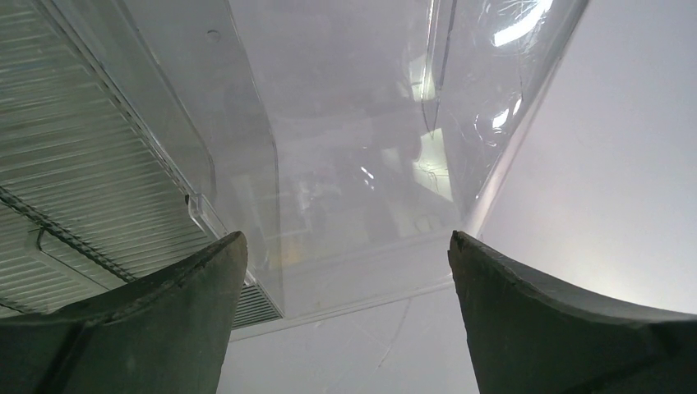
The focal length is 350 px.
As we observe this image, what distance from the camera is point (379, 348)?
1.563ft

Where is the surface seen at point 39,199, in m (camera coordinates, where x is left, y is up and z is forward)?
(0.100, 0.000, 0.113)

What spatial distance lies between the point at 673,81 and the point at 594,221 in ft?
0.730

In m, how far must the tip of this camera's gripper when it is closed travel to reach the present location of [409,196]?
0.320

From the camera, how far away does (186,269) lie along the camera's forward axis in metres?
0.102

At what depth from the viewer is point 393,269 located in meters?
0.467

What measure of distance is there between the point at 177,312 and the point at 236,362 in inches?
16.72

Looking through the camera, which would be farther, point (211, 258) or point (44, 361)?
point (211, 258)

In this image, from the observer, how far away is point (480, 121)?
455 mm

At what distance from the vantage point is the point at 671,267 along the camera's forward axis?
49.6cm

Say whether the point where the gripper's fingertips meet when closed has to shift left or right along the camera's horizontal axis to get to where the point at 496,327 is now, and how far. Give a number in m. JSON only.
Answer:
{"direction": "right", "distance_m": 0.044}

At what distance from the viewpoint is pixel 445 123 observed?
1.472ft

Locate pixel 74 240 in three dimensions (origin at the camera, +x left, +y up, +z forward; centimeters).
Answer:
(10.4, -1.6, 13.1)

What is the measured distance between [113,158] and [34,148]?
0.062 ft

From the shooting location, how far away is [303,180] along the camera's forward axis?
0.440 metres

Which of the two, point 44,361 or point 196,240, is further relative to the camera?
point 196,240

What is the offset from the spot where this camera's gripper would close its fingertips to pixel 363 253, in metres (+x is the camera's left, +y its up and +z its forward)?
(-0.019, -0.054, 0.312)

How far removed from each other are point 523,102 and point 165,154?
0.465 m

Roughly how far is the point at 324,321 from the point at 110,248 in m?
0.361

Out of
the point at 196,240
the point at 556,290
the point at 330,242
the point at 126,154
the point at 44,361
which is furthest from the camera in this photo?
the point at 330,242

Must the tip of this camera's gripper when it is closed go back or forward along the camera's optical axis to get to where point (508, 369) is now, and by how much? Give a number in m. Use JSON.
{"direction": "back", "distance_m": 0.055}

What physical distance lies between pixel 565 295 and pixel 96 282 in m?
0.174

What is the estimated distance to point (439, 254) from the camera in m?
0.471

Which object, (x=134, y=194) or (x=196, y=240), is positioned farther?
(x=196, y=240)

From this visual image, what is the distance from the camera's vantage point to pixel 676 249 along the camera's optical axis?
0.497 metres

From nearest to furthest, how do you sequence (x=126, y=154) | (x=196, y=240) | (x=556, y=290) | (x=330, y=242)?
(x=556, y=290) → (x=126, y=154) → (x=196, y=240) → (x=330, y=242)

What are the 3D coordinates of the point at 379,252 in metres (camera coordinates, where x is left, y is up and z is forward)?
(-0.038, -0.071, 0.463)
